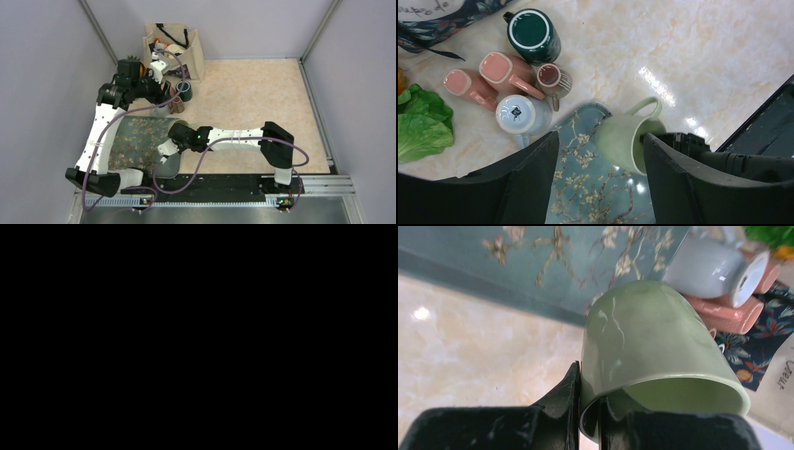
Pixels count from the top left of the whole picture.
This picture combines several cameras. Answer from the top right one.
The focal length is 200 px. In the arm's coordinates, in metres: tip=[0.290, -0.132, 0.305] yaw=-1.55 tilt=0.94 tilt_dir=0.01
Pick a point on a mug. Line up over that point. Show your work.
Mug: at (629, 142)
Spot straight below the gripper: (596, 130)
Gap right in the image ≈ 0.044 m
Gap up in the image ≈ -0.013 m
Image right, in the arm's axes = (cos(yaw), sin(yaw)) = (cos(-1.55), sin(-1.55)) = (0.021, -1.000)
Image up, in the arm's axes = (-sin(yaw), cos(yaw)) = (1.000, 0.021)
Move = gap right * image right + gap up * image up = 0.044 * (0.021, -1.000) + (-0.013) * (1.000, 0.021) = (-0.012, -0.044) m
Target = tip + move = (0.290, -0.132) + (-0.012, -0.044) = (0.278, -0.176) m
Distance to move = sqrt((-0.012)^2 + (-0.044)^2) = 0.046 m
Lined up before the move (within 0.02 m)? 0.046 >= 0.02, so no
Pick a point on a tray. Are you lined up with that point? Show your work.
Tray: at (599, 187)
Spot straight below the gripper: (596, 130)
Gap right in the image ≈ 0.008 m
Gap up in the image ≈ -0.119 m
Image right, in the arm's axes = (cos(yaw), sin(yaw)) = (cos(-1.55), sin(-1.55)) = (0.021, -1.000)
Image up, in the arm's axes = (-sin(yaw), cos(yaw)) = (1.000, 0.021)
Move = gap right * image right + gap up * image up = 0.008 * (0.021, -1.000) + (-0.119) * (1.000, 0.021) = (-0.119, -0.010) m
Target = tip + move = (0.290, -0.132) + (-0.119, -0.010) = (0.171, -0.142) m
Distance to move = sqrt((-0.119)^2 + (-0.010)^2) = 0.119 m
Lined up (within 0.02 m)? 0.119 >= 0.02, so no
